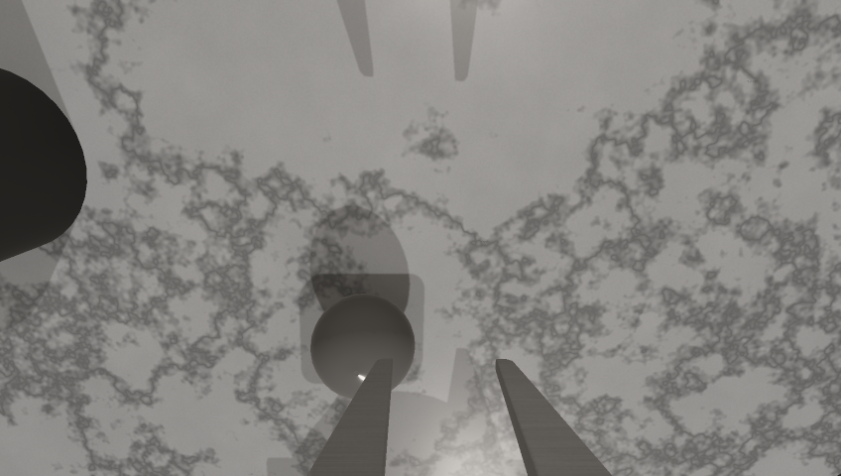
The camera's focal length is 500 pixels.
1. Left or right: where is the ball relative to the jaws?
left
2. How far to the left or right of where the gripper is pointing is the surface at (x=250, y=431), in centimeters? A rough figure will do. Leave out the unit. Count right as positive.
-9
3. sideways move needed to align with the surface at (x=668, y=278), in centimeters? A rough figure will do. Leave out the unit. Count right as positive.
10
4. Horizontal and vertical move so the jaws point at the surface at (x=669, y=411), in centimeters? A rough figure will do. Leave out the unit. Count right and up as positive.
11, -7
5. camera view, up or down, to get the fingers pointed at the surface at (x=250, y=431)
down
6. Would the ball remain out ahead of the end effector after it moves 2 centimeters forward?
Yes
